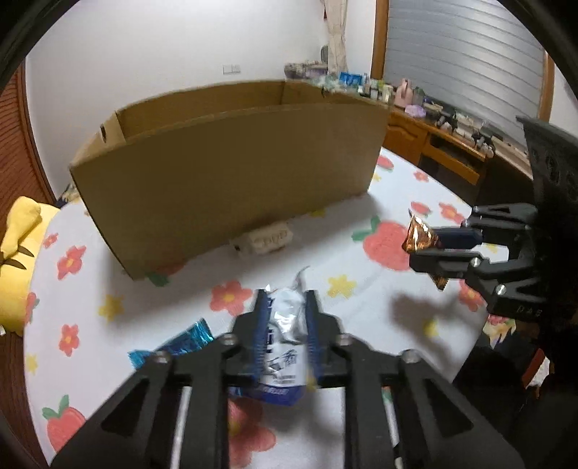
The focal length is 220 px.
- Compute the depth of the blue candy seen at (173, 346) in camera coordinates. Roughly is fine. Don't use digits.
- thirteen centimetres
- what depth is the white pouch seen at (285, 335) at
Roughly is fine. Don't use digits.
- ten centimetres
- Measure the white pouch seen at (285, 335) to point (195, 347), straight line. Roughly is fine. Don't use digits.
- seven centimetres
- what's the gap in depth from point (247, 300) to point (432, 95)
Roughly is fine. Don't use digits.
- ninety-six centimetres
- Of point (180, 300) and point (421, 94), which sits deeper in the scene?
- point (421, 94)
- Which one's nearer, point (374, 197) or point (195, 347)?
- point (195, 347)
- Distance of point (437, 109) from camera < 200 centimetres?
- yes
